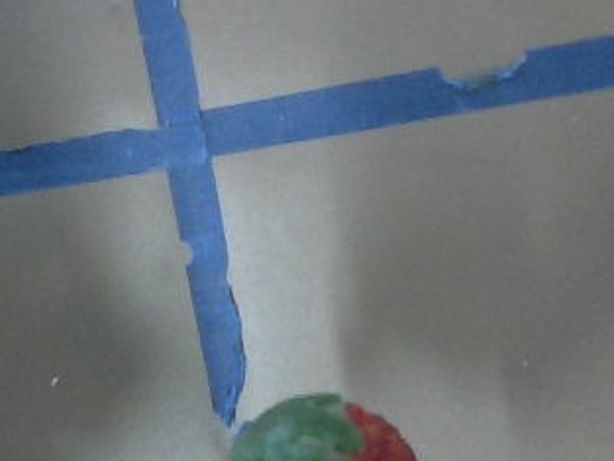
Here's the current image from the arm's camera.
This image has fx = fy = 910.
Depth reading at the spot at pixel (206, 446) (mm)?
201 mm
What's the camera's distance to the spot at pixel (350, 65) (mm)?
182 mm
For this image, is the spot at pixel (67, 434) less than 100 mm away from the camera?
nope
